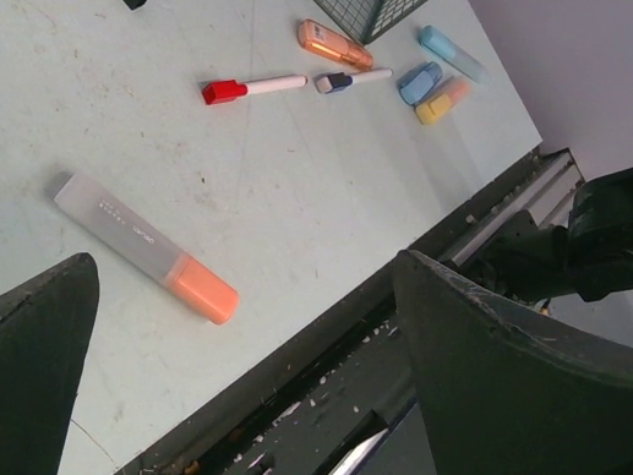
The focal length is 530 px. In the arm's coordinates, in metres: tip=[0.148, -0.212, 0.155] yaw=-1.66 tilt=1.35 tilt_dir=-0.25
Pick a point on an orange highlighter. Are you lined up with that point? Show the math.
Orange highlighter: at (83, 200)
Going straight down, the gripper lands at: (68, 338)
Error right in the image ~ -0.004 m
Error up in the image ~ 0.071 m
Image right, in the arm's axes = (cos(yaw), sin(yaw)) = (cos(-1.66), sin(-1.66)) = (-0.089, -0.996)
Image up, in the arm's axes = (-sin(yaw), cos(yaw)) = (0.996, -0.089)
Move = error right * image right + error up * image up = -0.004 * (-0.089, -0.996) + 0.071 * (0.996, -0.089) = (0.071, -0.002) m
Target = tip + move = (0.148, -0.212) + (0.071, -0.002) = (0.219, -0.214) m
Length of the move = sqrt(0.071**2 + (-0.002)**2) = 0.071 m
Lined up (within 0.02 m)? 0.071 >= 0.02, so no
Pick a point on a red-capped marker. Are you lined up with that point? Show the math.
Red-capped marker: at (220, 92)
Going straight down, the gripper lands at: (68, 338)
Error right in the image ~ 0.078 m
Error up in the image ~ 0.172 m
Image right, in the arm's axes = (cos(yaw), sin(yaw)) = (cos(-1.66), sin(-1.66)) = (-0.089, -0.996)
Image up, in the arm's axes = (-sin(yaw), cos(yaw)) = (0.996, -0.089)
Move = error right * image right + error up * image up = 0.078 * (-0.089, -0.996) + 0.172 * (0.996, -0.089) = (0.164, -0.093) m
Target = tip + move = (0.148, -0.212) + (0.164, -0.093) = (0.312, -0.305) m
Length of the move = sqrt(0.164**2 + (-0.093)**2) = 0.189 m
Lined up (within 0.02 m)? 0.189 >= 0.02, so no
